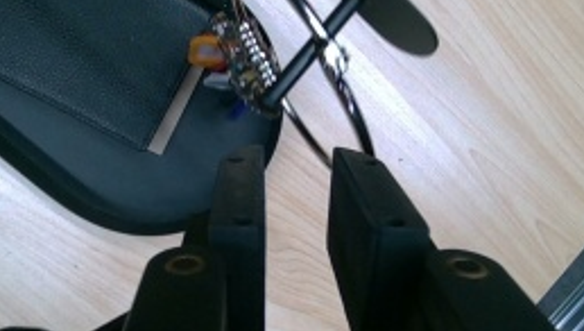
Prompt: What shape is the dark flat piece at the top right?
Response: It has a rounded, oval end.

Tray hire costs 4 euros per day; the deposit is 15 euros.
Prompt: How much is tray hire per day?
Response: Tray hire costs 4 euros per day.

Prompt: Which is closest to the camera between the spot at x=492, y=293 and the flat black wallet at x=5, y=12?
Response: the spot at x=492, y=293

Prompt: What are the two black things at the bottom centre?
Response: They are the jaws of the gripper.

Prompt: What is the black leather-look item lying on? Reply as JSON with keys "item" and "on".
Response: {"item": "black leather-look item", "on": "black tray"}

